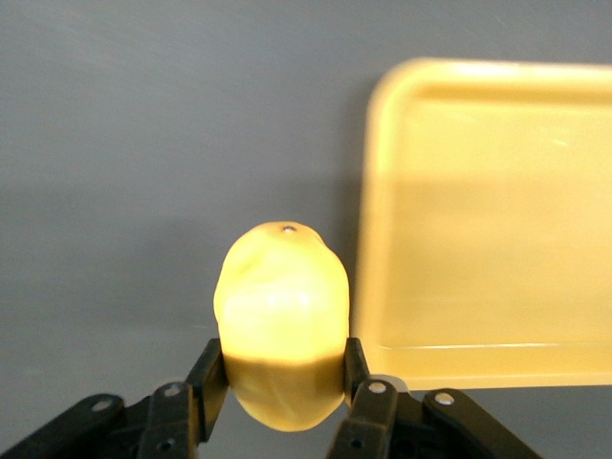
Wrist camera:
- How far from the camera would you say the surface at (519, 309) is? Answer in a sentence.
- I'd estimate 33.8cm.
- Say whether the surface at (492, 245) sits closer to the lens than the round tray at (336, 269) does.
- I can't answer that: there isn't a round tray in the photo.
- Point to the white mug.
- I don't see a white mug.
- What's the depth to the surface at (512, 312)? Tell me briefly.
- 33.8cm or so.
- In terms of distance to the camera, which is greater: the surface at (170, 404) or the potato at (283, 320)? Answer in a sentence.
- The farther one is the potato at (283, 320).
